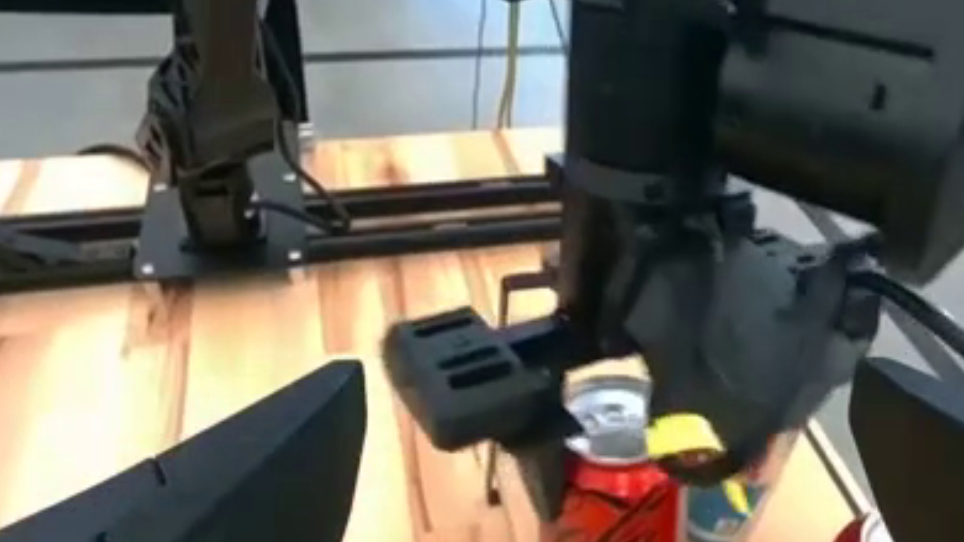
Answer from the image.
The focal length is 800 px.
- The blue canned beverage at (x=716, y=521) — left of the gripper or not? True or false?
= False.
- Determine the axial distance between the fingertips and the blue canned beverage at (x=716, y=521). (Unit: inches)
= 10
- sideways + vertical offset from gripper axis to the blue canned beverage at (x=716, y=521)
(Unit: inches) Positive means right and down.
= (3, 9)
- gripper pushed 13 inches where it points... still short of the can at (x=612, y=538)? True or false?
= False.
